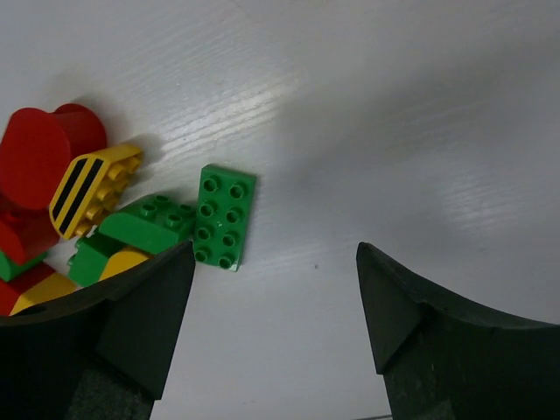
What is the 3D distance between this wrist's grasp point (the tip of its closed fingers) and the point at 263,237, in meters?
0.07

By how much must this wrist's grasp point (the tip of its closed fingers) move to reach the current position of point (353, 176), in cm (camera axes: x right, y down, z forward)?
(4.3, -3.7, 4.7)

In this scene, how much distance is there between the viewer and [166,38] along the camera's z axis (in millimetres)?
185

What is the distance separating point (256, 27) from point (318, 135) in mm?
64

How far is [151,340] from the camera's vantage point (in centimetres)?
10.5

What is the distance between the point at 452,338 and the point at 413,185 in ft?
0.46

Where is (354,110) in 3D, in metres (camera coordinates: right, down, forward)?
(0.036, -0.052, 0.184)

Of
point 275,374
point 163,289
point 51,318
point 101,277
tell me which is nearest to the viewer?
point 51,318

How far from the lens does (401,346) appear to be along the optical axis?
92mm

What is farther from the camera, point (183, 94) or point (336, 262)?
point (336, 262)

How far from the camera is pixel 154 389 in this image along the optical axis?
108 millimetres

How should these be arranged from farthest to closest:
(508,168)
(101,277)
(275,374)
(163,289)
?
(275,374) > (101,277) > (508,168) > (163,289)

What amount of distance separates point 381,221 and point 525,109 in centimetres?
9.3

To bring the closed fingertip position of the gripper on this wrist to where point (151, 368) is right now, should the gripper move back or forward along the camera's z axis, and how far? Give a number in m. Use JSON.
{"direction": "back", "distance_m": 0.043}

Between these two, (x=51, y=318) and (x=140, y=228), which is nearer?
(x=51, y=318)

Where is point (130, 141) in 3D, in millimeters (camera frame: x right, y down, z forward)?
(-96, -41, 209)

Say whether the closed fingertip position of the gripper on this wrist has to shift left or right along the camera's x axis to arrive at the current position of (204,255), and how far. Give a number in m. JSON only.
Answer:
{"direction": "left", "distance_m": 0.047}

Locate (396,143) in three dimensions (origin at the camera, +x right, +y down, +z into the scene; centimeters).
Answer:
(5.9, -3.5, 18.7)

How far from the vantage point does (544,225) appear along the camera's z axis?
190 millimetres

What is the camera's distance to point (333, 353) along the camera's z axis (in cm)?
24.4

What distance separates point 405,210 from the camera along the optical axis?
0.653ft

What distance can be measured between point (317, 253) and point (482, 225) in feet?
0.32

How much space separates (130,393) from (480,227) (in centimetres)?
18.9

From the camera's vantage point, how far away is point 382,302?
0.361 feet

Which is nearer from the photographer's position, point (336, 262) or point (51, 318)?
point (51, 318)

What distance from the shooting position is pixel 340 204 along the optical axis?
0.667ft

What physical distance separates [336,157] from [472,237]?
9.3 cm
